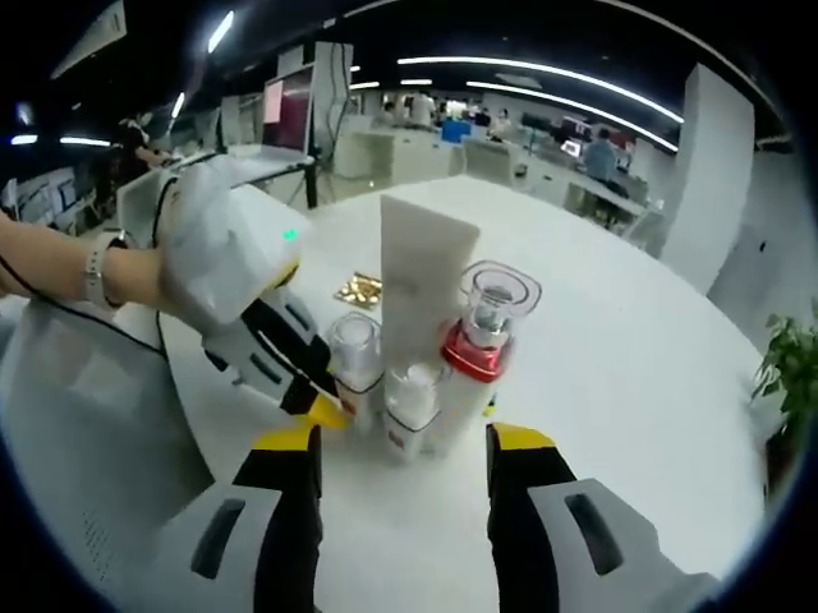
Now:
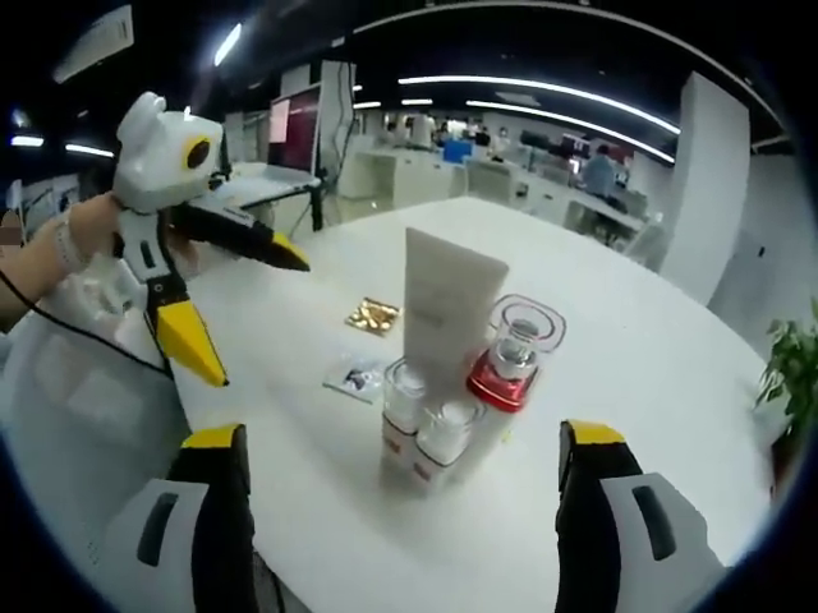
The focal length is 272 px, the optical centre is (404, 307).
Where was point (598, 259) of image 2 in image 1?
[593, 240]
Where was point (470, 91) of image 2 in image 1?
[471, 72]
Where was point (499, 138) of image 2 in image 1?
[499, 119]
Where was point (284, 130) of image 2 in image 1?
[278, 111]
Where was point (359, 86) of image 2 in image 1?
[357, 66]
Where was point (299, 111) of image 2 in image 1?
[293, 92]
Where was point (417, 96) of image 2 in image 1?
[416, 76]
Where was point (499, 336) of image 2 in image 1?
[471, 302]
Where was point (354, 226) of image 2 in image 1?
[348, 204]
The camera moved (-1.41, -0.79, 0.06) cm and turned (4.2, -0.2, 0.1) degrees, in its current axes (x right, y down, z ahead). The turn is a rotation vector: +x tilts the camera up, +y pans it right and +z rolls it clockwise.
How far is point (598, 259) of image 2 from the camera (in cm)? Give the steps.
In image 1: (593, 240)
Lens distortion: too large to triangulate
Depth ≈ 66.4 cm
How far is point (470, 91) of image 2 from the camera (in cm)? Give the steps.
In image 1: (471, 72)
Lens distortion: too large to triangulate
Depth ≈ 378.9 cm
